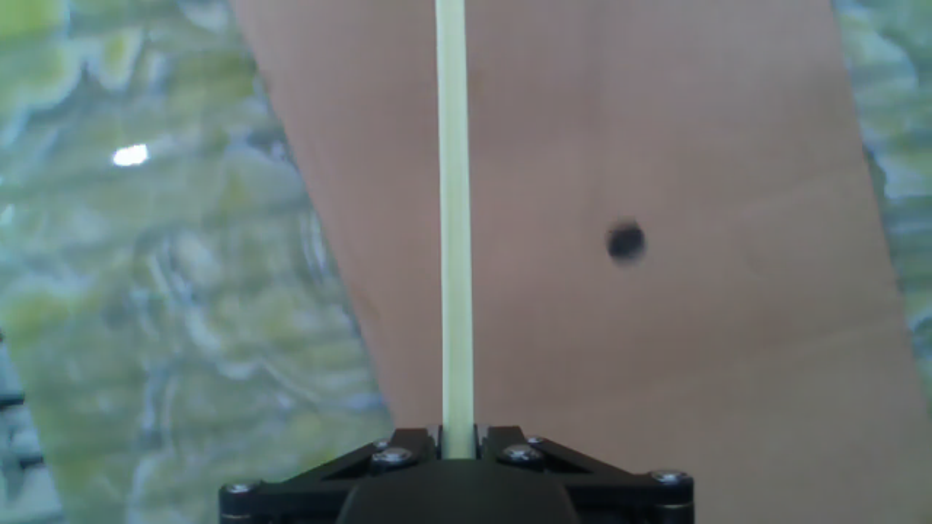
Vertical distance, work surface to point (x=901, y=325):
0.0cm
